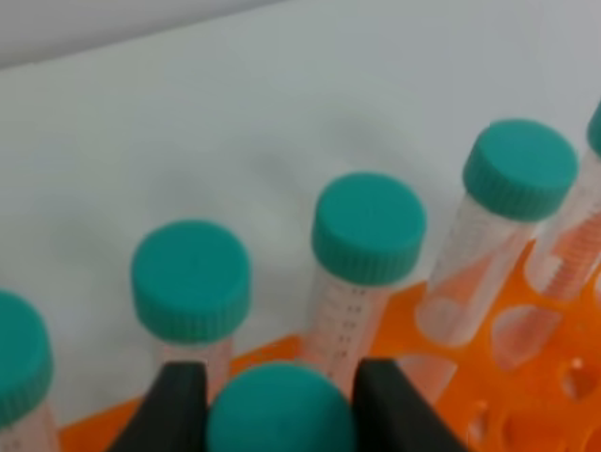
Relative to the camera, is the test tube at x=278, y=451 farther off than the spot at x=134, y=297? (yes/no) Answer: No.
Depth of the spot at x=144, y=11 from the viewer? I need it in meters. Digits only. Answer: 0.368
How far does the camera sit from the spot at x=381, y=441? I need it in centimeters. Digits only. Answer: 9.7
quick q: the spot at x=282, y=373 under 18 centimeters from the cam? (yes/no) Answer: Yes.
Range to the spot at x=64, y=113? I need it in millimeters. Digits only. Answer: 335
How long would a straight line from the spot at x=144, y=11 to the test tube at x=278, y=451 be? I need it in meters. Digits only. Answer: 0.300
